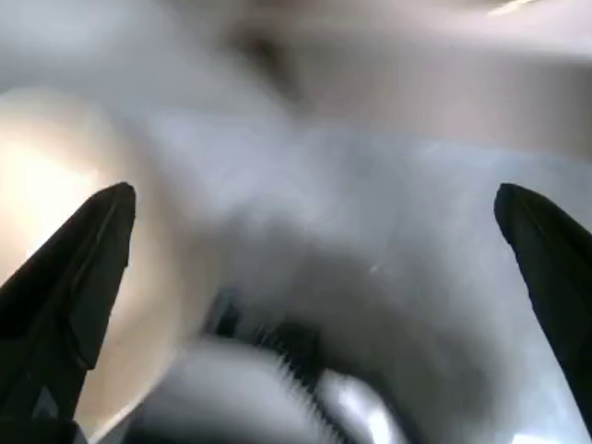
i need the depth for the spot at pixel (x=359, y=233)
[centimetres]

Depth: 72.8 centimetres.

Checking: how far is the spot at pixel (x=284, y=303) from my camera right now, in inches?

30.2 inches, roughly.

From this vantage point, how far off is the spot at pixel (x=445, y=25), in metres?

0.310 metres, roughly.

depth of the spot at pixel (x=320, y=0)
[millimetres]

335 millimetres or so.

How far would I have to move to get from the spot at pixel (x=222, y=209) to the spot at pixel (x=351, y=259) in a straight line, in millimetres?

About 231 millimetres.

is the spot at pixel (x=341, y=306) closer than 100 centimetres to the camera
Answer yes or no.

Yes.

